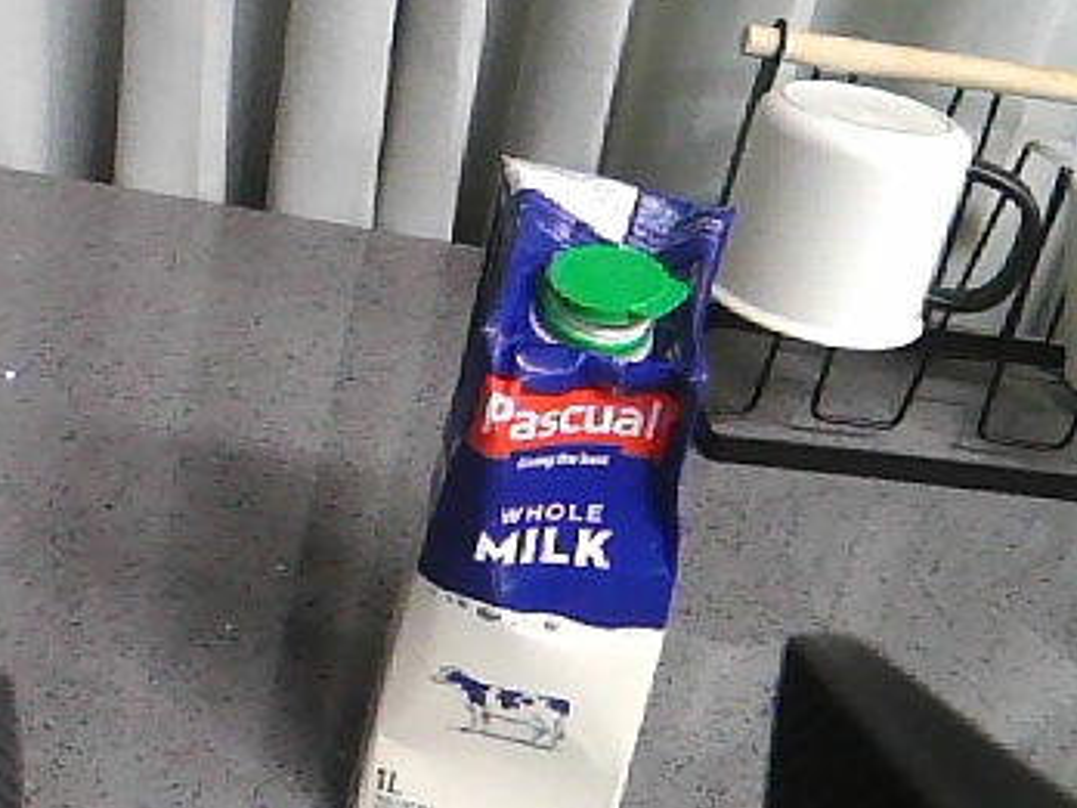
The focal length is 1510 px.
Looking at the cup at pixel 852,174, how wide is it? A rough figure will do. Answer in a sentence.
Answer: From the image, the width of the cup at pixel 852,174 is estimated at 13 centimetres.
